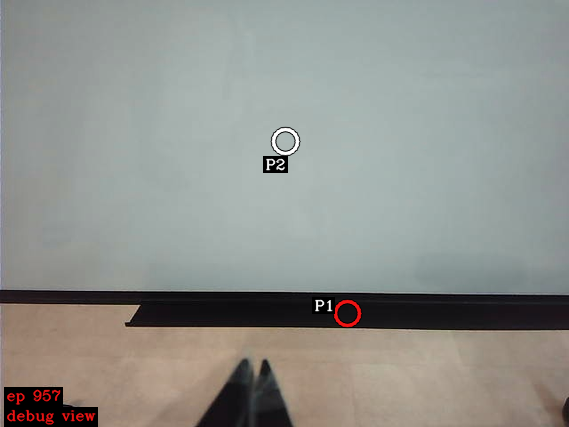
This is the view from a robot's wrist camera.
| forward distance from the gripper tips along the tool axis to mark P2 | 366 mm |
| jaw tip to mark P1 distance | 427 mm |
